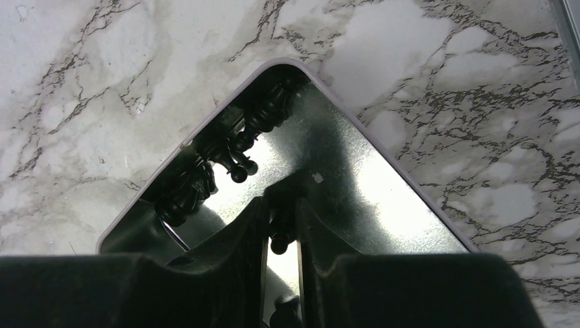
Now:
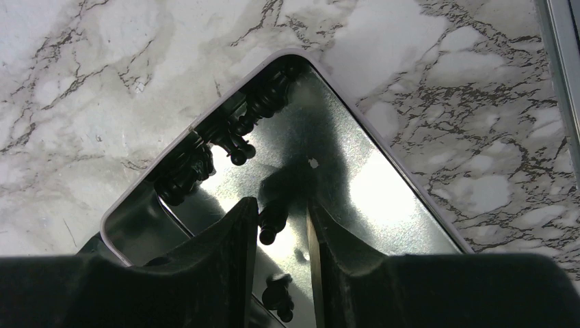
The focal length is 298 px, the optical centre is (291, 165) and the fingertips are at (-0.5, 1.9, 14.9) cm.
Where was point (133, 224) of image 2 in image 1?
[134, 245]
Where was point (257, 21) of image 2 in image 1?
[253, 35]
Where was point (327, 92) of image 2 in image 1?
[328, 103]
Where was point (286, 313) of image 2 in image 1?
out of view
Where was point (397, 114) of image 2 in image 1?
[403, 122]
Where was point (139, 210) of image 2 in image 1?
[140, 231]
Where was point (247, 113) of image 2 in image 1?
[246, 128]
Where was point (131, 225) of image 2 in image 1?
[133, 247]
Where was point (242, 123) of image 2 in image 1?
[241, 139]
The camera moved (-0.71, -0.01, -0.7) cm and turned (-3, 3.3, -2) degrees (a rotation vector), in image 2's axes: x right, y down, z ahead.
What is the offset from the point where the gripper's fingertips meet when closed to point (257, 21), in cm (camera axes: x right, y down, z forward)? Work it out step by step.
Same point in image 1: (253, 35)
Lens distortion: small
Without the rotation = (253, 35) rotated by (3, -3.3, 2) degrees = (239, 13)
Parallax in x = 239 − 257 = -18 px
Pixels from centre = 239 − 291 = -52 px
Depth = (focal length × move right − pixels from centre × move ahead) ÷ parallax = (298 × (-0.71) − (-52) × (-0.7)) ÷ (-18) = (-211.58 − 36.4) ÷ (-18) = -247.98 ÷ (-18) = 13.8 cm
Right of the camera = (x − centre x) × depth ÷ focal length = (257 − 291) × 13.8 ÷ 298 = -1.6 cm
Down from the camera = (y − centre y) × depth ÷ focal length = (21 − 165) × 13.8 ÷ 298 = -6.7 cm
From the fingertips = (right, down, depth) − fingertips = (-1.6, -6.7, 13.8) − (-0.5, 1.9, 14.9) = (-1.1, -8.6, -1.1) cm
Between the fingers? no
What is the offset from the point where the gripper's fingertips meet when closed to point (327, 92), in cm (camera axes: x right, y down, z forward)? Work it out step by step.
Same point in image 1: (328, 103)
Lens distortion: small
Without the rotation = (328, 103) rotated by (3, -3.3, 2) degrees = (313, 88)
Parallax in x = 313 − 327 = -14 px
Pixels from centre = 313 − 291 = 22 px
Depth = (focal length × move right − pixels from centre × move ahead) ÷ parallax = (298 × (-0.71) − 22 × (-0.7)) ÷ (-14) = (-211.58 − (-15.4)) ÷ (-14) = -196.18 ÷ (-14) = 14.0 cm
Right of the camera = (x − centre x) × depth ÷ focal length = (327 − 291) × 14.0 ÷ 298 = 1.7 cm
Down from the camera = (y − centre y) × depth ÷ focal length = (92 − 165) × 14.0 ÷ 298 = -3.4 cm
From the fingertips = (right, down, depth) − fingertips = (1.7, -3.4, 14.0) − (-0.5, 1.9, 14.9) = (2.2, -5.3, -0.9) cm
Between the fingers? no
